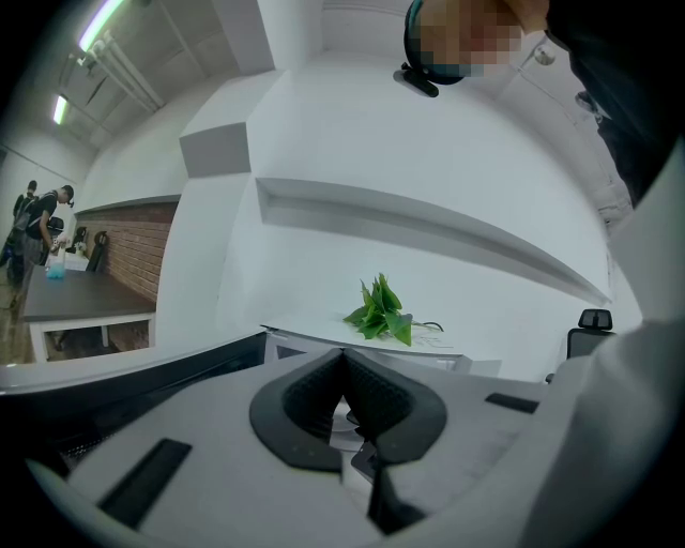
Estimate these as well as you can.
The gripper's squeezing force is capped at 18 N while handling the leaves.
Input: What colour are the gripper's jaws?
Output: Black
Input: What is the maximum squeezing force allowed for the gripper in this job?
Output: 18 N
Input: Can you tell if the point at x=421, y=308 is closer to the camera than the white desk at x=305, y=324?
Output: No.
Input: I'm trying to figure out if the leafy plant at x=381, y=313 or the point at x=336, y=255 is closer to the camera. Which? Answer in a sentence.
Output: Comparing the leafy plant at x=381, y=313 and the point at x=336, y=255, the smaller distance from the camera belongs to the leafy plant at x=381, y=313.
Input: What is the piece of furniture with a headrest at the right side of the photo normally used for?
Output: Sitting on
Input: What's the 3D distance the white desk at x=305, y=324 to the leafy plant at x=381, y=313, in millimeters? Reply in plain English.
Output: Straight-line distance, the white desk at x=305, y=324 to the leafy plant at x=381, y=313: 149 mm.
Input: In this photo, does the point at x=244, y=208 lie less than 1200 mm from the point the shot was taken from?
Output: Yes.
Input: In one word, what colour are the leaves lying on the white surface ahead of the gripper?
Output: Green
